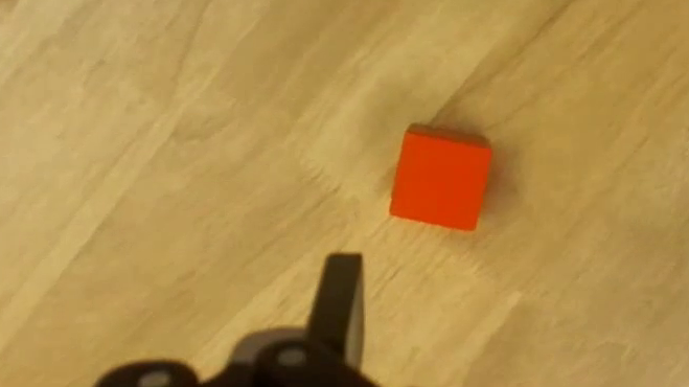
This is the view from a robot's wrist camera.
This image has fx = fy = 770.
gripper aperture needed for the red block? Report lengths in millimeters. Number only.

34

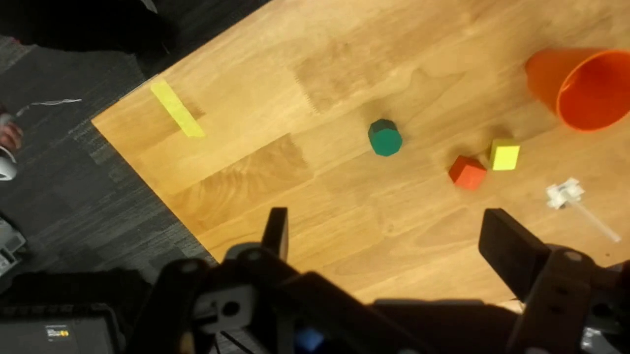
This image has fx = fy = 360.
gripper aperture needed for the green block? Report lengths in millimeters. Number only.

37

